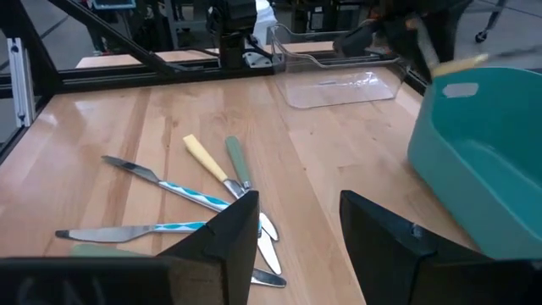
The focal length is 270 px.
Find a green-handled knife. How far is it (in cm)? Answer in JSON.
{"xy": [232, 142], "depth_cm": 40.8}
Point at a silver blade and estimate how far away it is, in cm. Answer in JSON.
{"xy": [266, 248], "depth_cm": 28.5}
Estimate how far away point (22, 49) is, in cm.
45.2
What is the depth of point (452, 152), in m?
0.30
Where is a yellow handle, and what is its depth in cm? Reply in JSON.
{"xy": [195, 146], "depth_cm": 39.2}
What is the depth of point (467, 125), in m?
0.41
